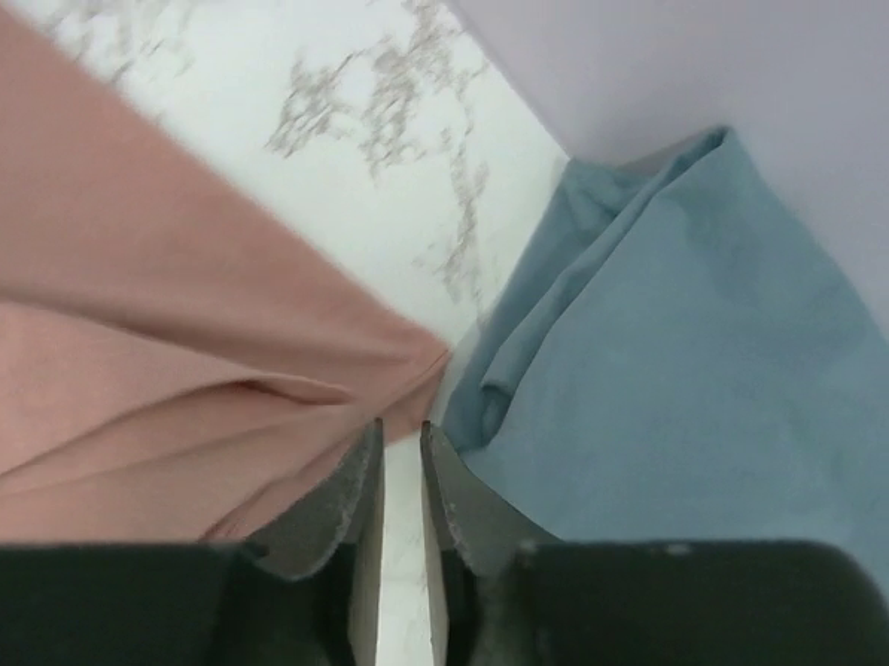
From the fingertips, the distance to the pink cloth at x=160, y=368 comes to 136 millimetres.
